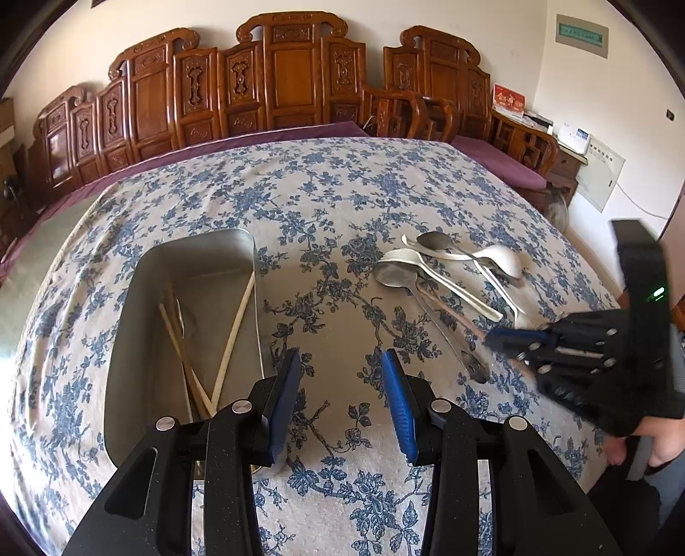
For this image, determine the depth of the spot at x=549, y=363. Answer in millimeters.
131 mm
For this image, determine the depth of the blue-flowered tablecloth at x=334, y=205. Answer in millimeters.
354 mm
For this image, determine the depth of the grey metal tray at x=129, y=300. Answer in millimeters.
170 mm
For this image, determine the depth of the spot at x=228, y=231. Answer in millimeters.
228 mm
